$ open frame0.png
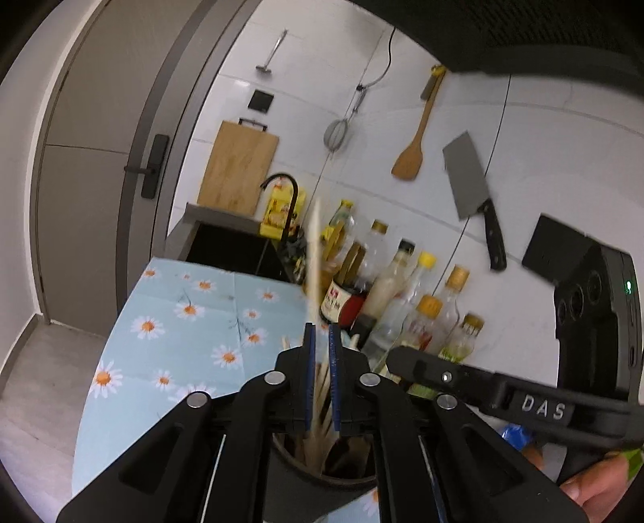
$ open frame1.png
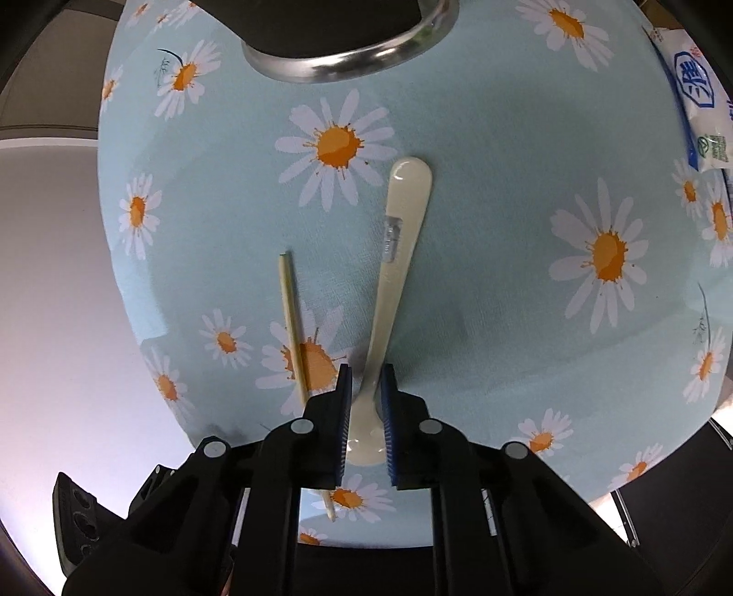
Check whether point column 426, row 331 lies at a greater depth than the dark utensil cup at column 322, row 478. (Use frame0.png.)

Yes

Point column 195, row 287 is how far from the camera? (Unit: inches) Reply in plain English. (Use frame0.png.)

Approximately 19.3 inches.

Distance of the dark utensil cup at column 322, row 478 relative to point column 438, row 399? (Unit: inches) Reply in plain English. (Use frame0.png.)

That's roughly 3.3 inches.

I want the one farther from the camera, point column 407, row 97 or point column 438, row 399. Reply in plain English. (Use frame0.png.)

Point column 407, row 97 lies farther out.

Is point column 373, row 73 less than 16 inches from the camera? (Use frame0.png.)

No

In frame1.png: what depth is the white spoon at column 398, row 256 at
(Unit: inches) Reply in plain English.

About 4.4 inches.

